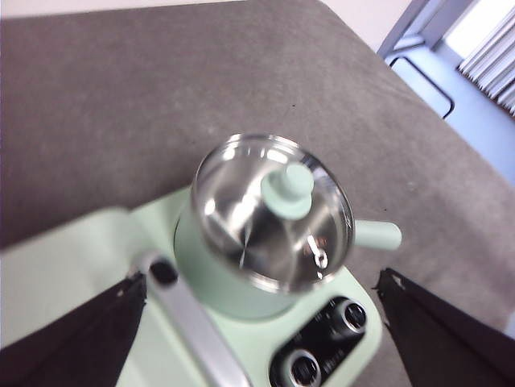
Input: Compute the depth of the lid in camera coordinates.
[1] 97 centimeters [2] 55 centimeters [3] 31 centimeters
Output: [3]
